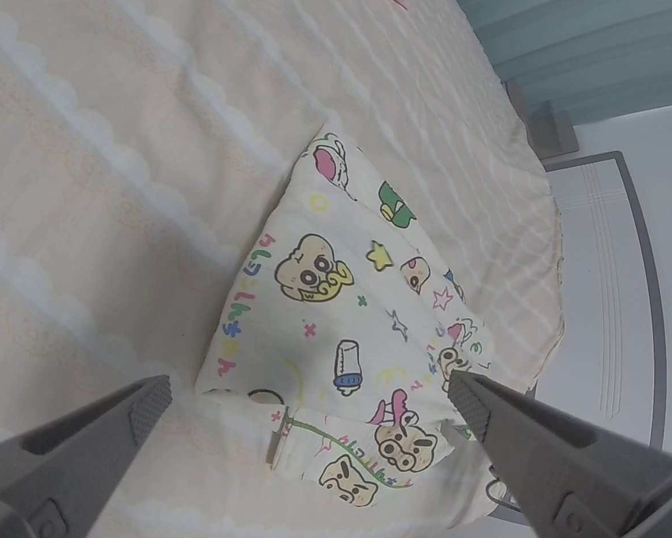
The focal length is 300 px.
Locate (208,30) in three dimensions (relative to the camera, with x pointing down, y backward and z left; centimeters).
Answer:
(-16.8, -15.7, 8.9)

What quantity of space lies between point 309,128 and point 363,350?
0.174m

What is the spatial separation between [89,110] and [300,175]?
137 millimetres

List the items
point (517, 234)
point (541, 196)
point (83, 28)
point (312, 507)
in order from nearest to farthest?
point (83, 28)
point (312, 507)
point (517, 234)
point (541, 196)

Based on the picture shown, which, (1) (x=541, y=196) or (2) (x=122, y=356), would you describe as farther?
(1) (x=541, y=196)

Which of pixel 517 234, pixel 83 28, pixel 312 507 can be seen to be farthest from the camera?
pixel 517 234

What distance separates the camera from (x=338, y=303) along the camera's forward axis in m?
0.174

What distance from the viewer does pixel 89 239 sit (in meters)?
0.115

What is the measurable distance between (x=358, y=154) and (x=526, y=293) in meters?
0.606

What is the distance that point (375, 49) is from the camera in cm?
31.2

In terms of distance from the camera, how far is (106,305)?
0.121 meters

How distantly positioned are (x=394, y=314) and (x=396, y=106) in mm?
264

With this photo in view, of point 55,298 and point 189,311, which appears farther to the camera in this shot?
point 189,311

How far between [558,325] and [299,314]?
2.759ft

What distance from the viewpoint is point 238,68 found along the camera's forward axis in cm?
17.6

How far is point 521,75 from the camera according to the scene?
120.7 centimetres

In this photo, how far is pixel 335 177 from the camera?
0.692 feet

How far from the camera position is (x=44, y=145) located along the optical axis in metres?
0.096

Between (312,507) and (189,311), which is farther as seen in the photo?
(312,507)

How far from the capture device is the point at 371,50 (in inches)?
12.06

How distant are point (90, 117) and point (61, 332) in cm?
11.1

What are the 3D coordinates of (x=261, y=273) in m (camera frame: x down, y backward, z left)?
(0.003, -0.165, 0.042)

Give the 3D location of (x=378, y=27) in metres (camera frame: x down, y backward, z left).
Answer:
(-0.325, -0.325, -0.065)
